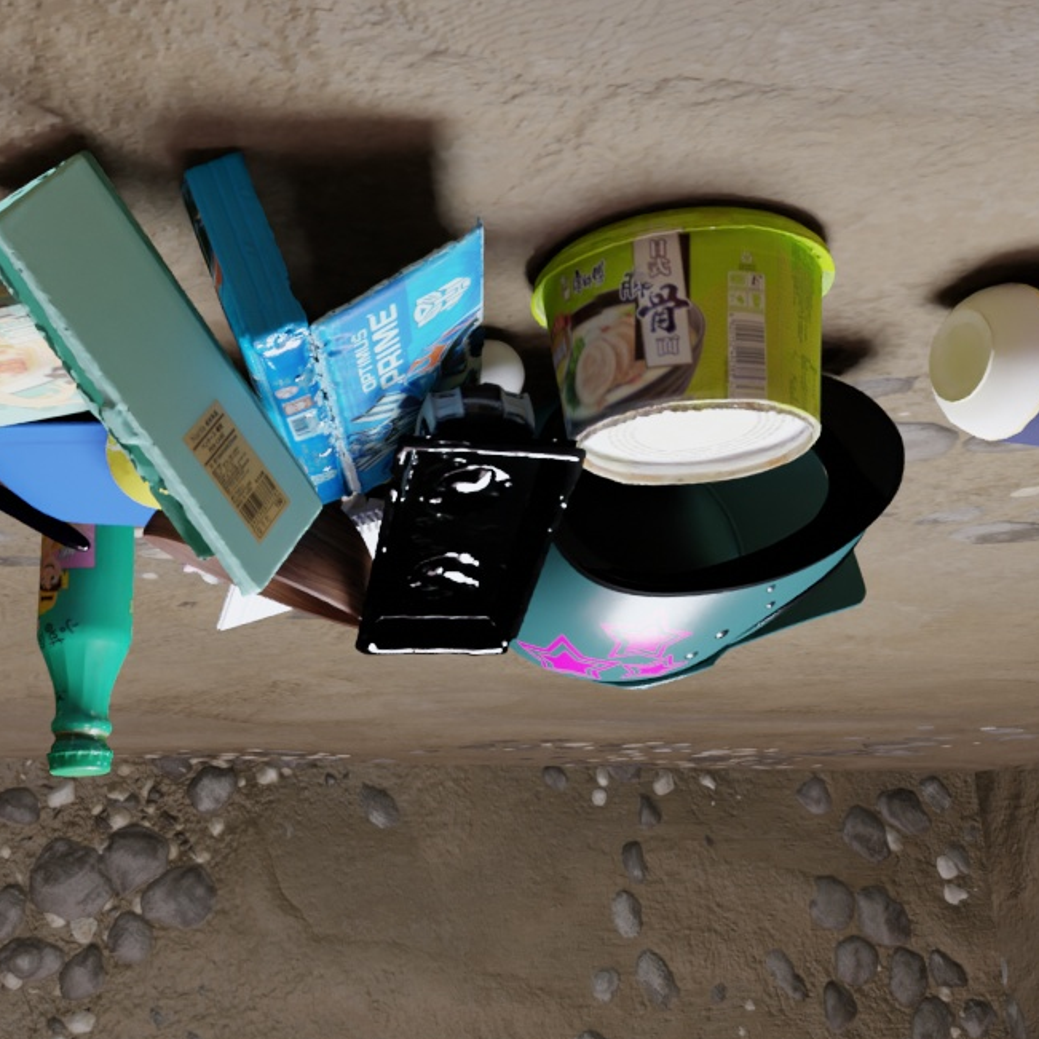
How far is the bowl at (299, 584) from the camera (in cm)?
87.3
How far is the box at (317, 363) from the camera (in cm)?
71.6
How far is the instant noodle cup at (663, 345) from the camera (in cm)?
71.9
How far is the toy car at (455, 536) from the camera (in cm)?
77.4
